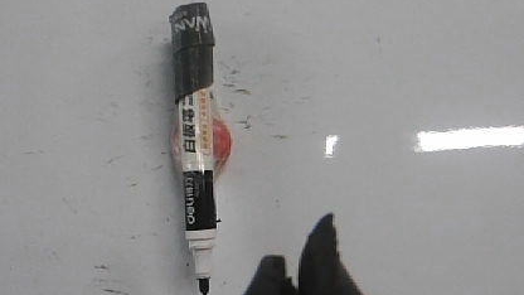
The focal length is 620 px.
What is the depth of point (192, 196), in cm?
29.0
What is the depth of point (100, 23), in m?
0.321
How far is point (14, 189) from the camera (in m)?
0.312
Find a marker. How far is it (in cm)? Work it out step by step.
Location: (192, 30)
Edge pixels: (190, 4), (209, 288)
Size in the image = √((209 - 190)² + (288 - 4)²) = 285 px
Physical size ≈ 13.7 cm
Depth = focal length · physical size / size in the image = 620 · 13.7 / 285 = 29.8 cm
